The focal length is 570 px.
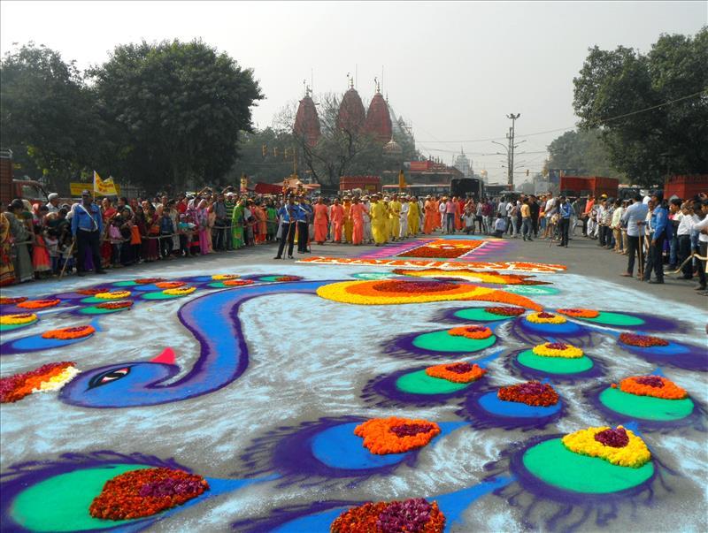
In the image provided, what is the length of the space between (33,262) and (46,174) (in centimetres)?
2371

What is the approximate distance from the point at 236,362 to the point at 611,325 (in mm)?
4474

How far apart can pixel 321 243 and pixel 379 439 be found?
14911 millimetres

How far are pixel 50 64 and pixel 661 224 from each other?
27676 mm

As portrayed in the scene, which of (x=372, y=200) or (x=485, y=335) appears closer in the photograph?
(x=485, y=335)

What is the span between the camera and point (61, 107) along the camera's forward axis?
87.0 feet

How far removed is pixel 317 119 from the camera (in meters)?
47.1

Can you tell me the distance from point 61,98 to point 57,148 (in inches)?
91.5

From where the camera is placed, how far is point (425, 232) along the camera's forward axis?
24266 mm

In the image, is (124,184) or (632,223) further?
(124,184)

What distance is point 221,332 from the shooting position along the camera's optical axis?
6.84 m

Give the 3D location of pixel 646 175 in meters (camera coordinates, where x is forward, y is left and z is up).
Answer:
(35.34, -18.04, 5.62)

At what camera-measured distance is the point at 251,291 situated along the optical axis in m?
9.30

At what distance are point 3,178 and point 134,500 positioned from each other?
1737 cm

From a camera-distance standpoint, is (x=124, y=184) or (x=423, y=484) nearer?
(x=423, y=484)

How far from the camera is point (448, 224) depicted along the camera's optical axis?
2381 centimetres

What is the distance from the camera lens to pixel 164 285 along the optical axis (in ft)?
32.1

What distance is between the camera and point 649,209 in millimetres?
10953

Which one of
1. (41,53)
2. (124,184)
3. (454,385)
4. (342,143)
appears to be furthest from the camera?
(342,143)

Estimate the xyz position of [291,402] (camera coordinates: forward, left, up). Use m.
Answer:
(4.76, 0.52, -1.13)

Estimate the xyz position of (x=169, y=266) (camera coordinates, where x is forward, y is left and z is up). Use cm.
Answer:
(1283, 413, 0)

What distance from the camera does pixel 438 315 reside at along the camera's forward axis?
24.8ft

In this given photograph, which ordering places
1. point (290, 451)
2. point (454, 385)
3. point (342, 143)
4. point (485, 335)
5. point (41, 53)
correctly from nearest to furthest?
1. point (290, 451)
2. point (454, 385)
3. point (485, 335)
4. point (41, 53)
5. point (342, 143)
